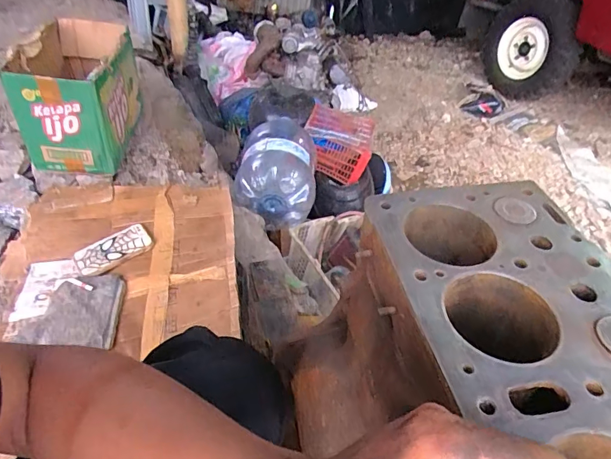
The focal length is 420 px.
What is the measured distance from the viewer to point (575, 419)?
0.258 metres

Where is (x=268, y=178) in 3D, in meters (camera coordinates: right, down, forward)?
(-0.099, -0.136, 1.134)

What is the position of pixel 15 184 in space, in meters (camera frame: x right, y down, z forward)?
(-0.697, -0.108, 1.002)

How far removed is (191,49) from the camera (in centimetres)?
164.9

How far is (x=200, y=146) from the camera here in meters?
1.302

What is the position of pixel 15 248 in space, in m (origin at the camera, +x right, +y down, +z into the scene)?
(-0.607, 0.040, 0.872)

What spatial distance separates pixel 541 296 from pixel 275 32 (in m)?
1.590

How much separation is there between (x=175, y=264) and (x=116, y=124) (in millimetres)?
389

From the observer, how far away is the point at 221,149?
1485mm

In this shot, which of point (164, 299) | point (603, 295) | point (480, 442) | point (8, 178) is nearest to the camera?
point (480, 442)

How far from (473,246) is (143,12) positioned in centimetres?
205.6

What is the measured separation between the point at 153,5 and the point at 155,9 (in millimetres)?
35

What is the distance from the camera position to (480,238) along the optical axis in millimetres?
401

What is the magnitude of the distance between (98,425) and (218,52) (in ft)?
6.090

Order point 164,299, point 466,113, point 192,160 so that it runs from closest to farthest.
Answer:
point 164,299, point 192,160, point 466,113

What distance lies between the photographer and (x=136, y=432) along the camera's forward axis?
0.256 m

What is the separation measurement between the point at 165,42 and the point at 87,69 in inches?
37.10

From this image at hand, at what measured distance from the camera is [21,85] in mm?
854

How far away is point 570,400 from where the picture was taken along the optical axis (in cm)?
26.8

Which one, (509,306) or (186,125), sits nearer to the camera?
(509,306)

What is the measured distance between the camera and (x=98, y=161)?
0.995m

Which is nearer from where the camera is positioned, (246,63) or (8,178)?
(8,178)

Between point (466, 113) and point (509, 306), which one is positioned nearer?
point (509, 306)
